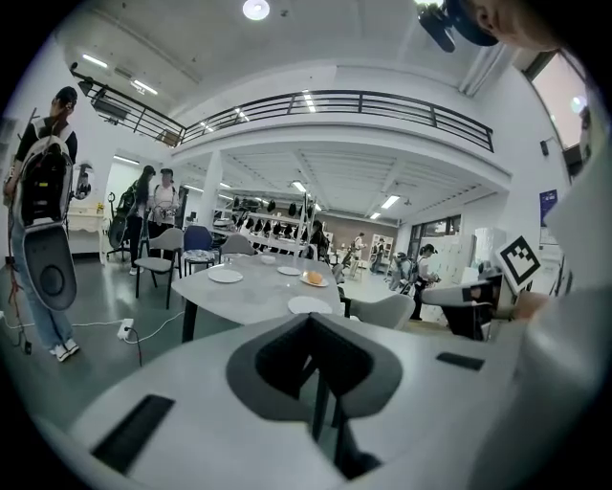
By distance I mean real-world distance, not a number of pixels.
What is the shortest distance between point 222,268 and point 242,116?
3.606 m

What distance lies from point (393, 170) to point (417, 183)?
849 millimetres

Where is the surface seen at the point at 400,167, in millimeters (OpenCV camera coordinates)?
(1654, -1364, 2126)

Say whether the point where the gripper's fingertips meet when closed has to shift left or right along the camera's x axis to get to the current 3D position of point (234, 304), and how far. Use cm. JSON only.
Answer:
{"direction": "left", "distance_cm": 23.7}

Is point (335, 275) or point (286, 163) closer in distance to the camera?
point (335, 275)

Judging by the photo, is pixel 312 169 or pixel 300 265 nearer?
pixel 300 265

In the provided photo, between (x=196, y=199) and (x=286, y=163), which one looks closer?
(x=286, y=163)

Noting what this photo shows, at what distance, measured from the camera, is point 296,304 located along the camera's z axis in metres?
0.484

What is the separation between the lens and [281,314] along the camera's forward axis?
1.383ft

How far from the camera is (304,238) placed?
106.87 inches

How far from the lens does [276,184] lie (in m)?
4.969

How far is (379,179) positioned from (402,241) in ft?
9.555

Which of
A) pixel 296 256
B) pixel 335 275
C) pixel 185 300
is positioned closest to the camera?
pixel 335 275

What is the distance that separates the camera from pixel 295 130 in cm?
191.0

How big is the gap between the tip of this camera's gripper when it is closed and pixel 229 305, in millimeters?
404

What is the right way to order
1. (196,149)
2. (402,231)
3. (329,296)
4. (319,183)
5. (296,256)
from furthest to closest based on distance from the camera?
(402,231) > (319,183) > (196,149) > (296,256) > (329,296)

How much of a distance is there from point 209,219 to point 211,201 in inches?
14.29

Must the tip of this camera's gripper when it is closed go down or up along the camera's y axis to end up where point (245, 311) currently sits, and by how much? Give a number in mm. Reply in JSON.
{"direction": "down", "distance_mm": 148}

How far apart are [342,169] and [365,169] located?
20.95 inches

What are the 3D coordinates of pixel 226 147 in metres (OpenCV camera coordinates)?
(-1.594, -1.912, 2.315)

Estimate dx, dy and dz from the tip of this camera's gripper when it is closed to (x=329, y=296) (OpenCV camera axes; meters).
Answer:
(0.094, 0.181, 0.519)

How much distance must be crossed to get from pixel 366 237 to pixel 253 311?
5.361m

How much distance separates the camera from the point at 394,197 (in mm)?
3096

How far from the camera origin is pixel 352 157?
246.4 cm

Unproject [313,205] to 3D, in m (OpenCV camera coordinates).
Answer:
(0.111, -0.713, 2.555)

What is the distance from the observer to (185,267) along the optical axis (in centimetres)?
169.2

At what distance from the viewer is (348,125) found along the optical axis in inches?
66.04
